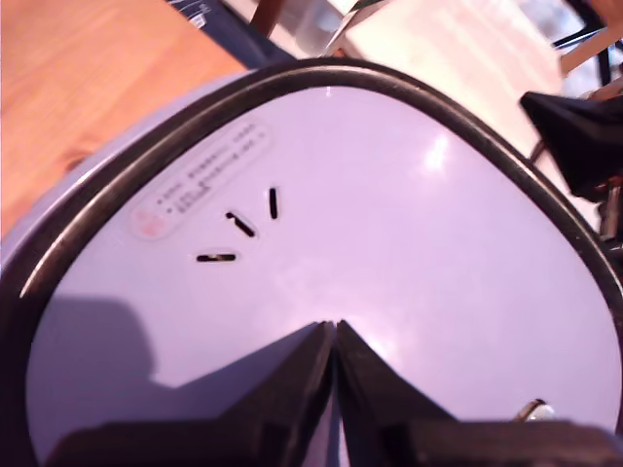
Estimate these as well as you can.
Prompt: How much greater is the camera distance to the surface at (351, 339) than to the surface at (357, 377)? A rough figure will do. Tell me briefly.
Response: The surface at (351, 339) is 20 millimeters farther back.

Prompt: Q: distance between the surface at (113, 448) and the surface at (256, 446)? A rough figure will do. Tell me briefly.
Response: It comes to 18 millimeters.

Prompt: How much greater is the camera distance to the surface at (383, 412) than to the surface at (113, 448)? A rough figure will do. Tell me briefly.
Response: Around 26 millimeters deeper.

